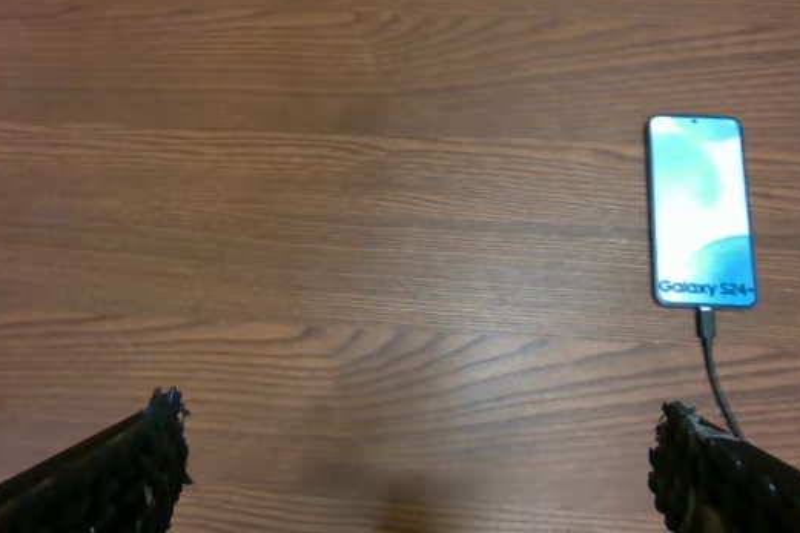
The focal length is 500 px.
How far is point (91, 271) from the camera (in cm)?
40.1
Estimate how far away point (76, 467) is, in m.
0.07
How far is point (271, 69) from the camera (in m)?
0.44
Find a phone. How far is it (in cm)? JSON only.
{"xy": [699, 192], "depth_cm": 39.3}
